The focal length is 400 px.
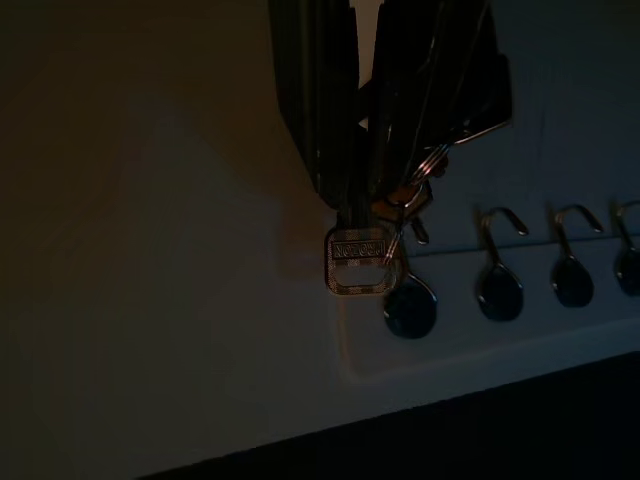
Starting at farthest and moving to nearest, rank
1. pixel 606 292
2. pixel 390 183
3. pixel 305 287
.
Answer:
pixel 606 292
pixel 305 287
pixel 390 183

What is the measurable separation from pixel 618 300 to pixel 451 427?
0.322ft

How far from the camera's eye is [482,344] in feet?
0.486

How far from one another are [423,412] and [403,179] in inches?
3.57

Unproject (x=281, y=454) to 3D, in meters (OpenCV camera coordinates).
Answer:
(-0.012, 0.063, 0.121)

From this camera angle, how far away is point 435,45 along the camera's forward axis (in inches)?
2.52

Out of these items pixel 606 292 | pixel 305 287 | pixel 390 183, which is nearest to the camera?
pixel 390 183

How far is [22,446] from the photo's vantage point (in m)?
0.100

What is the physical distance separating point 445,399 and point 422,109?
108 mm

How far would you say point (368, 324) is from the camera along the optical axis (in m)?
0.131

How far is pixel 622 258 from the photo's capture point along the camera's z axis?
0.574 feet

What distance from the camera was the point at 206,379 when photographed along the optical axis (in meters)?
0.114

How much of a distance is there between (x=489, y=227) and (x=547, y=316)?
0.048 metres

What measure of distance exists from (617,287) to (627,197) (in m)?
0.043

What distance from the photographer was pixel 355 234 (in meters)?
0.106

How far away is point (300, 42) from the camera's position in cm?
6.5

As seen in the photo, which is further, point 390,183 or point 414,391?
point 414,391

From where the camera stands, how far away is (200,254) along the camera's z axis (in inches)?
4.59

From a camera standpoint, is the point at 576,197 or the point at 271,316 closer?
the point at 271,316

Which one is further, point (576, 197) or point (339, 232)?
point (576, 197)

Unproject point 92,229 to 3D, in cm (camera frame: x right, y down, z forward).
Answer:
(-6.3, -0.5, 11.0)

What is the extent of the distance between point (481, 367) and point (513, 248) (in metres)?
0.047

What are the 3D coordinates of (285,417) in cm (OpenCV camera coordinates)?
(-1.0, 5.1, 12.0)
